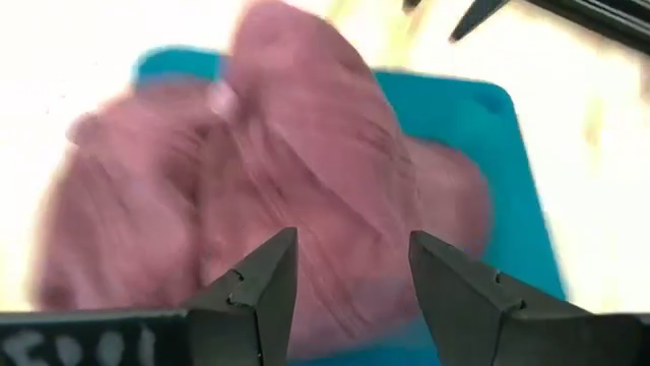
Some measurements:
the blue bin at [454, 112] vertical misalignment, end effector frame (inches): up 0.9
lateral gap to the blue bin at [454, 112] (inches): right 3.5
